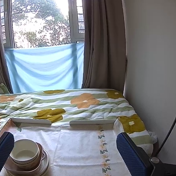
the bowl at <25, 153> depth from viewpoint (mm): 379
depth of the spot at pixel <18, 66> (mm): 1572
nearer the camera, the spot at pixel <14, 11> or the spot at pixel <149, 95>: spot at pixel <149, 95>
